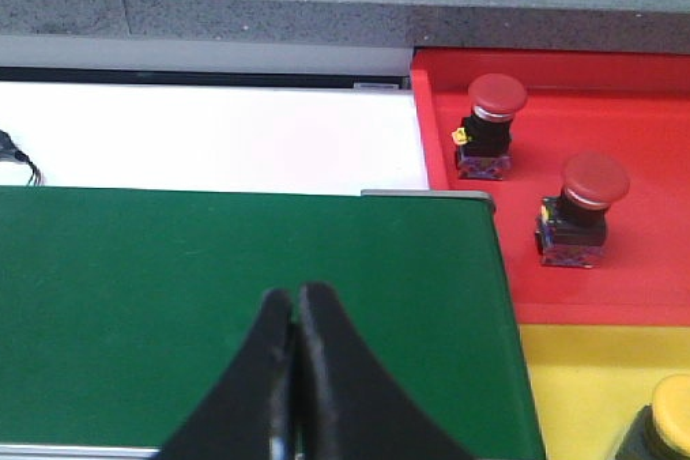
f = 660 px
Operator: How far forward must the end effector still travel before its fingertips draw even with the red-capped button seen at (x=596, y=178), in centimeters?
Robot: Roughly 26.3 cm
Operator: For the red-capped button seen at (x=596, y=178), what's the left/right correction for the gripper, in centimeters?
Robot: 17.7 cm to the right
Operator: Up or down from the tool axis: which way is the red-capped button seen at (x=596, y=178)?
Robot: Down
